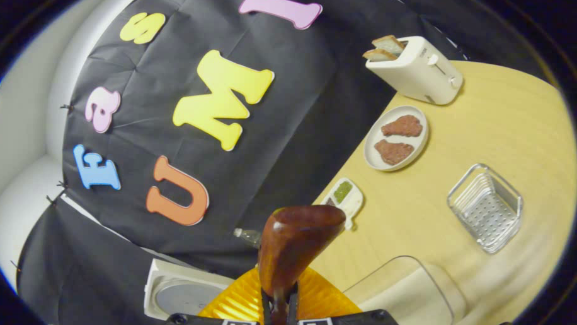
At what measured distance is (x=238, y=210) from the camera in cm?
78.7

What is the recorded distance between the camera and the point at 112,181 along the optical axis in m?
0.694

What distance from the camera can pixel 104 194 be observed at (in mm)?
684

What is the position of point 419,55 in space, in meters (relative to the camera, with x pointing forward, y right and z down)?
(0.279, 0.257, -0.247)

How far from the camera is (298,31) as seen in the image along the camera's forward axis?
57.8cm

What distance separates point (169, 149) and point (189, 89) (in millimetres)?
284

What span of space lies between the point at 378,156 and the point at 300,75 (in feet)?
1.300

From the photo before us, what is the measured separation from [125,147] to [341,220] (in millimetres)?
983

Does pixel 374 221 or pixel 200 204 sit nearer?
pixel 374 221

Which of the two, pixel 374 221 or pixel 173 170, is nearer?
pixel 374 221

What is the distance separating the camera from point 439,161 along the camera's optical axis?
1.063 feet

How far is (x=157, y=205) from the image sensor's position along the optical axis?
0.743m

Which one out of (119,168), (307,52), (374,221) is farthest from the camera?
(119,168)

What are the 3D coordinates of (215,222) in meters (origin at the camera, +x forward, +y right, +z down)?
(0.789, -0.310, 0.285)

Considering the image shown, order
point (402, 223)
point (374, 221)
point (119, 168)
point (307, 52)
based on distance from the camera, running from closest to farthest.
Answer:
point (402, 223), point (374, 221), point (307, 52), point (119, 168)

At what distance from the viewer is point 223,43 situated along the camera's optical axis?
60.8 cm

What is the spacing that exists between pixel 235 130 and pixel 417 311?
761 millimetres

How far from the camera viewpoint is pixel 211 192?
0.771 m

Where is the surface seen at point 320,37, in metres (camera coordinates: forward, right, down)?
(0.582, 0.118, -0.505)

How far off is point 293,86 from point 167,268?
678mm

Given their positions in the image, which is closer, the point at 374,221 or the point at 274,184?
the point at 374,221

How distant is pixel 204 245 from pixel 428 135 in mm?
941

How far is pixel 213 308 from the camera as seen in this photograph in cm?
7.1
